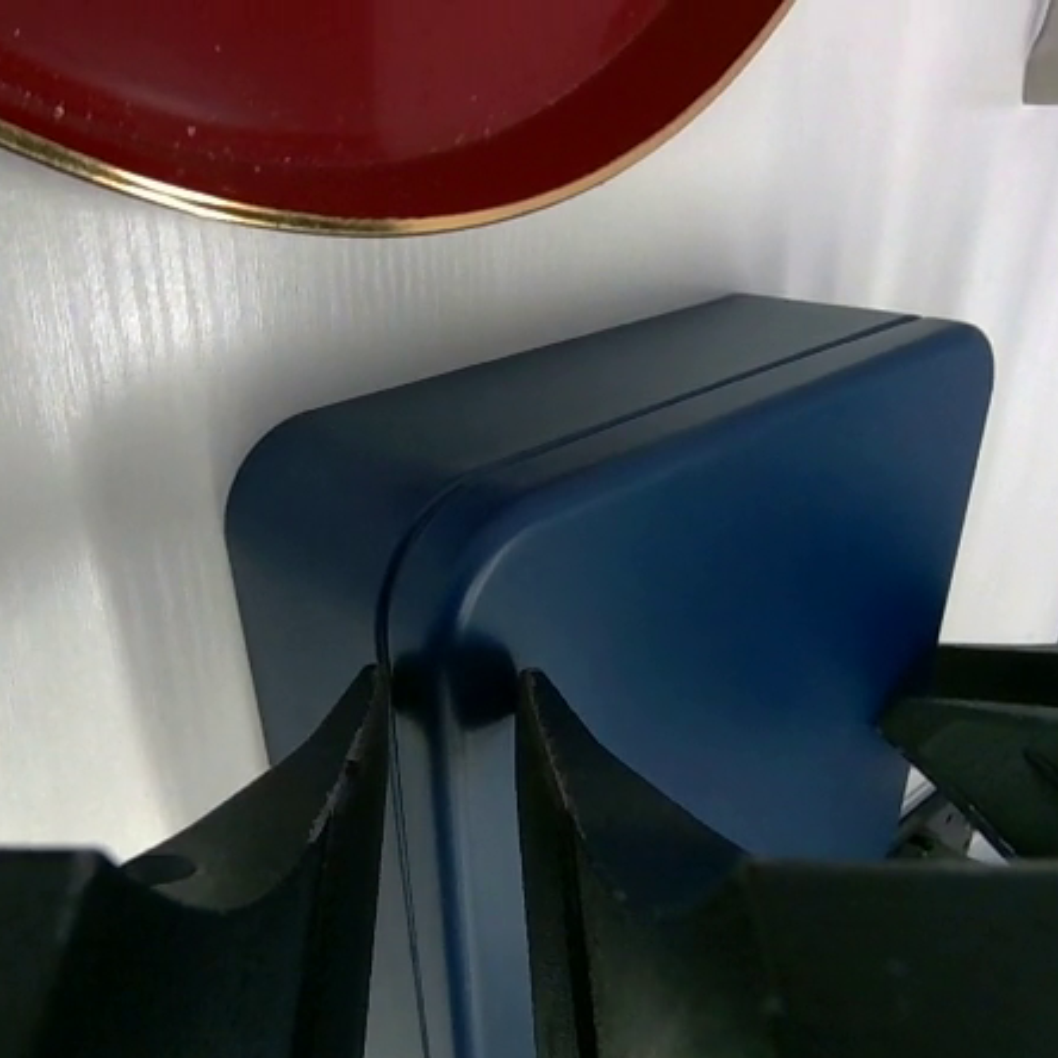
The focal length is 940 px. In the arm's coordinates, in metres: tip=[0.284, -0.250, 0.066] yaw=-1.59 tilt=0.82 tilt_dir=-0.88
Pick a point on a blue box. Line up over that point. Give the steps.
Blue box: at (689, 513)
Going straight down, the gripper lands at: (445, 691)
Gap right in the picture: about 0.051 m
Gap up in the picture: about 0.021 m
Picture right, in the arm's axes = (cos(yaw), sin(yaw)) = (cos(-1.59), sin(-1.59)) = (-0.019, -1.000)
Picture up, in the arm's axes = (-sin(yaw), cos(yaw)) = (1.000, -0.019)
Move = gap right * picture right + gap up * picture up = 0.051 * (-0.019, -1.000) + 0.021 * (1.000, -0.019) = (0.020, -0.051) m
New position = tip + move = (0.284, -0.250) + (0.020, -0.051) = (0.304, -0.301) m
Length of the move = sqrt(0.020^2 + (-0.051)^2) = 0.055 m
Lined up already (within 0.02 m)? 0.055 >= 0.02, so no
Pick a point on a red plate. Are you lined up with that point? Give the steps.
Red plate: at (282, 113)
Going straight down, the gripper lands at: (445, 691)
Gap right in the picture: about 0.003 m
Gap up in the picture: about 0.087 m
Picture right, in the arm's axes = (cos(yaw), sin(yaw)) = (cos(-1.59), sin(-1.59)) = (-0.019, -1.000)
Picture up, in the arm's axes = (-sin(yaw), cos(yaw)) = (1.000, -0.019)
Move = gap right * picture right + gap up * picture up = 0.003 * (-0.019, -1.000) + 0.087 * (1.000, -0.019) = (0.087, -0.005) m
New position = tip + move = (0.284, -0.250) + (0.087, -0.005) = (0.371, -0.255) m
Length of the move = sqrt(0.087^2 + (-0.005)^2) = 0.087 m
Lined up (within 0.02 m)? 0.087 >= 0.02, so no
